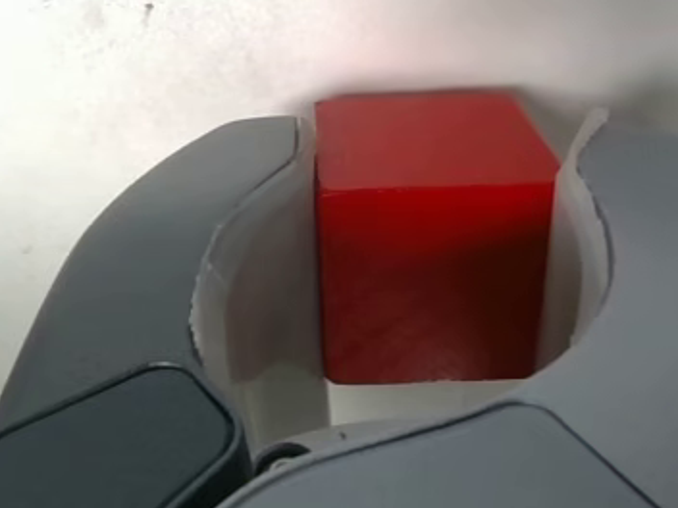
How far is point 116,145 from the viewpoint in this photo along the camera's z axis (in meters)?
0.168

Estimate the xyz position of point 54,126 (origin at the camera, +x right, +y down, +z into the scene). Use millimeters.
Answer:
(-64, -29, 166)

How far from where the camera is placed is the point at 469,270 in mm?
120

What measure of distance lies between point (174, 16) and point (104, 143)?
35mm

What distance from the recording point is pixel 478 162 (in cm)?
12.1

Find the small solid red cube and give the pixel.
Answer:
(432, 237)

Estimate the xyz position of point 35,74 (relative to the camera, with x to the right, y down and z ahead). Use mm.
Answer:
(-66, -39, 159)

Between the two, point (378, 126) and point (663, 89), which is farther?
point (663, 89)

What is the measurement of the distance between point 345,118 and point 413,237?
37 millimetres

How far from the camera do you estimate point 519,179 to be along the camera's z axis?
0.376 feet

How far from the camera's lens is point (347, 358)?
0.419ft

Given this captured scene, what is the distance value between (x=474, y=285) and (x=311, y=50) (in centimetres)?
6.5

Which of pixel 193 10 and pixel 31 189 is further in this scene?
pixel 31 189

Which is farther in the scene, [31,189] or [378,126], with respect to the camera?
[31,189]

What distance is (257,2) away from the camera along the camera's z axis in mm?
150

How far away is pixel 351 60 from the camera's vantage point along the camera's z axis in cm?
15.7

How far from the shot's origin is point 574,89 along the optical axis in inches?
6.30

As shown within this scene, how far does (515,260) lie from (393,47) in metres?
0.059
